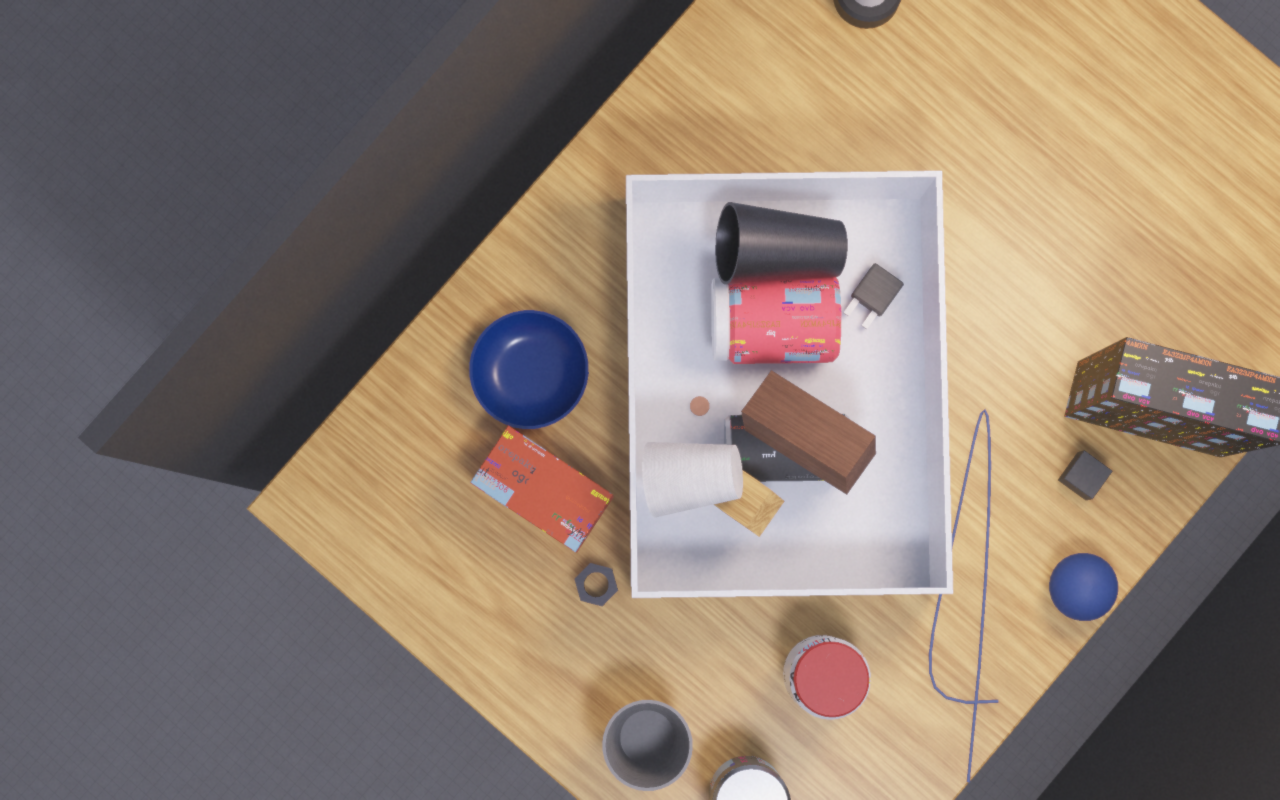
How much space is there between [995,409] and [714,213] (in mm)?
343

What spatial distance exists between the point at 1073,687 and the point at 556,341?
3.875 feet

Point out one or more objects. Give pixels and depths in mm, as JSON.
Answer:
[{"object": "coin", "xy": [699, 406], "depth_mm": 2080}]

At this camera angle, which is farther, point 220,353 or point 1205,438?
point 1205,438

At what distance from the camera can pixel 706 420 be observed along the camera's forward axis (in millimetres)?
2081

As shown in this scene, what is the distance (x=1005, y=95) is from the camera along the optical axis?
211.2cm

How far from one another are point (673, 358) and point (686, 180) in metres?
0.195

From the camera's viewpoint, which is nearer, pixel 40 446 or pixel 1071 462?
pixel 1071 462

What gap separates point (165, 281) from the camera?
297.4cm

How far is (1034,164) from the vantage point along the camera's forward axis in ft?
6.908

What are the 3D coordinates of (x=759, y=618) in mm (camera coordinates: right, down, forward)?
(118, 217, 2067)

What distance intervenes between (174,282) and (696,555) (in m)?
1.200

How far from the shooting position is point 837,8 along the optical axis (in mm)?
2107

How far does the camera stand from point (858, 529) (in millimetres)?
2071

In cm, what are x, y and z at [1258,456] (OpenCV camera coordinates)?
(87.5, 8.0, 295.0)

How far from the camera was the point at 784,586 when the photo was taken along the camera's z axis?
2.067 meters

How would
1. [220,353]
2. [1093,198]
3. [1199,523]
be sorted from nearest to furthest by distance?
[220,353]
[1093,198]
[1199,523]

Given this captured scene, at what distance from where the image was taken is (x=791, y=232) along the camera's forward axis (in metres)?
1.971
